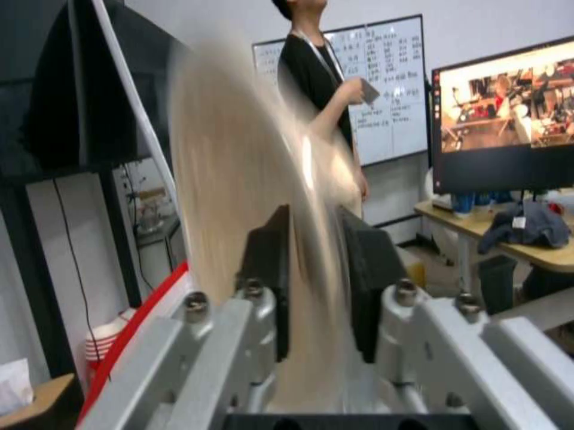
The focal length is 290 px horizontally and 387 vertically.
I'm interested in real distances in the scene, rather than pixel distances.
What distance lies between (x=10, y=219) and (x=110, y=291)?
1.232 feet

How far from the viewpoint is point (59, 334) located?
28.24 inches

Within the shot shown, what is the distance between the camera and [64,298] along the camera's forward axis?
2.500 feet

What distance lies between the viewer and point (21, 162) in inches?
26.12

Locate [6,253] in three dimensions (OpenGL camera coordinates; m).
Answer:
(-0.676, -0.068, -0.689)

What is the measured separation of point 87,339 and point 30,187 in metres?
0.35

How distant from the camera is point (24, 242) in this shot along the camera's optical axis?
670 millimetres

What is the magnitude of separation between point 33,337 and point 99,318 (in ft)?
0.61

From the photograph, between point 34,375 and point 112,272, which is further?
point 112,272

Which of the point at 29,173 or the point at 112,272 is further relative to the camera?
the point at 112,272

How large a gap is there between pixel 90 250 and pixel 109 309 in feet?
0.58

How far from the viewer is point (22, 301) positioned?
0.71 meters

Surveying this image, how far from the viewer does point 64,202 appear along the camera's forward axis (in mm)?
808

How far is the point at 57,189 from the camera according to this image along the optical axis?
77.9 centimetres

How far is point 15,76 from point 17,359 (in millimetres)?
494

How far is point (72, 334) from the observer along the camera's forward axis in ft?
2.54

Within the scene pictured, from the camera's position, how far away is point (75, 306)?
2.604 ft

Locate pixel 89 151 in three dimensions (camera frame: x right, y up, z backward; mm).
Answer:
(-560, 137, -811)

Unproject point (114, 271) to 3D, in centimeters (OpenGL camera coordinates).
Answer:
(-60.6, -14.6, -100.6)

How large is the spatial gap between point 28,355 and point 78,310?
0.403 feet
